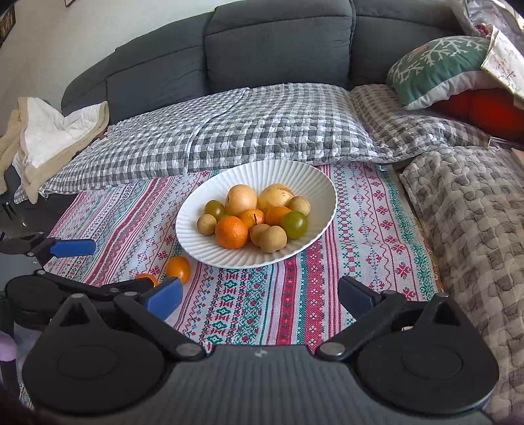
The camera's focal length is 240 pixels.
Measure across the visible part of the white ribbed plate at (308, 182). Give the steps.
True size ≈ 20.4 cm
Edges: (177, 237), (335, 191)
Apparent size = sqrt((335 - 177)^2 + (237 - 191)^2) = 165 px
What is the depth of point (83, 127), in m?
0.974
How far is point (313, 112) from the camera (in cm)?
48.5
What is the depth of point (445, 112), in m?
0.356
